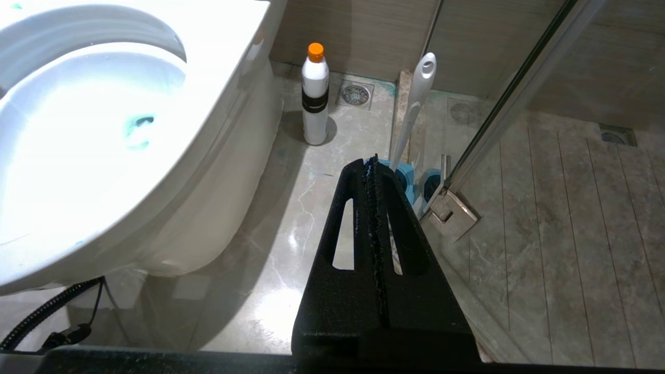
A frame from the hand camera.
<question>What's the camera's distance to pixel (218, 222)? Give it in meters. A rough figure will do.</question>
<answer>0.69 meters.</answer>
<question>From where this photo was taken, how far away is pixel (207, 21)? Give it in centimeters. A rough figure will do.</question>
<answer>48 centimeters.</answer>
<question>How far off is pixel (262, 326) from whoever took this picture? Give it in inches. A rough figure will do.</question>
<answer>26 inches.</answer>
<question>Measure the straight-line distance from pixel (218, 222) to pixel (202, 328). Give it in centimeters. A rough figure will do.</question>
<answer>21 centimeters.</answer>
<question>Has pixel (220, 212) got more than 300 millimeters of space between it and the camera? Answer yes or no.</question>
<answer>Yes.</answer>
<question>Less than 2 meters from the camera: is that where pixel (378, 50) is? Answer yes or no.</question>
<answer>Yes.</answer>
